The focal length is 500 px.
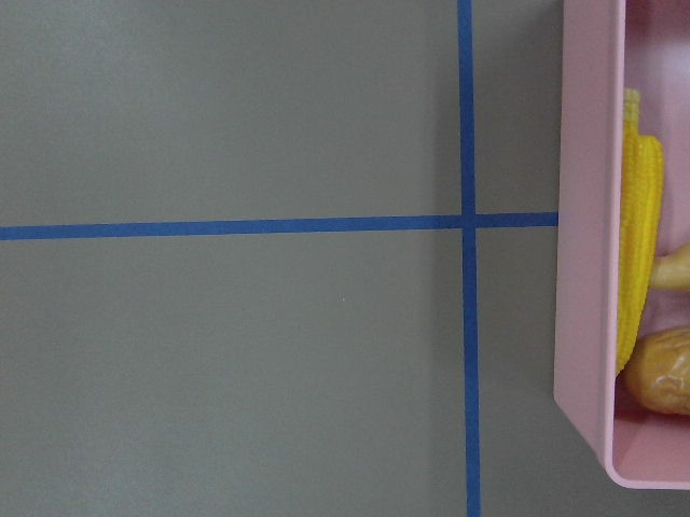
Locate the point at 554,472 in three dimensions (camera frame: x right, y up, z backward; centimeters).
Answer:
(15.2, -15.4, -36.4)

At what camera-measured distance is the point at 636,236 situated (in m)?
0.311

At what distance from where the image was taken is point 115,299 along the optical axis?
376mm

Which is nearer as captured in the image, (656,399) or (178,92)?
(656,399)

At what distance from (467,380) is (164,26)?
34.2 cm

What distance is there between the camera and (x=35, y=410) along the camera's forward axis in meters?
0.382

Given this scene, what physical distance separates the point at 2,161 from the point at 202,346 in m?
0.207

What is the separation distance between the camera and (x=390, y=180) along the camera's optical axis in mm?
364

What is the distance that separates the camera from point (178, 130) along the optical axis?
371mm

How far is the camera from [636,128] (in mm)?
324

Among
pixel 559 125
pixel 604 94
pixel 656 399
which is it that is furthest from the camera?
pixel 559 125

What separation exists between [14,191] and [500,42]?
37.6cm

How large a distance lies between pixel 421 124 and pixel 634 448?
0.250 metres

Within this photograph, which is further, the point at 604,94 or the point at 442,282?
the point at 442,282

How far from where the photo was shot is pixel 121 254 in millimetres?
375

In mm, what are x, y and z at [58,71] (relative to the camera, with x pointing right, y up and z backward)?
(-214, 142, -374)

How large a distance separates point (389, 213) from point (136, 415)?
9.56 inches

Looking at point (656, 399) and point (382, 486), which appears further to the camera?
point (382, 486)

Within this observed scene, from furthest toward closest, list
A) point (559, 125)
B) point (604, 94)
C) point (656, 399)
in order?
point (559, 125)
point (656, 399)
point (604, 94)

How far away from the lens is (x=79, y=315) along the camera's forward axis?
0.378 m

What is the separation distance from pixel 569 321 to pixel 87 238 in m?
0.348

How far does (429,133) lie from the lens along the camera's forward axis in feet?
1.187

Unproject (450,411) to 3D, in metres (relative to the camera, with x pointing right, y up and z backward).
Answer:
(0.076, -0.110, -0.367)
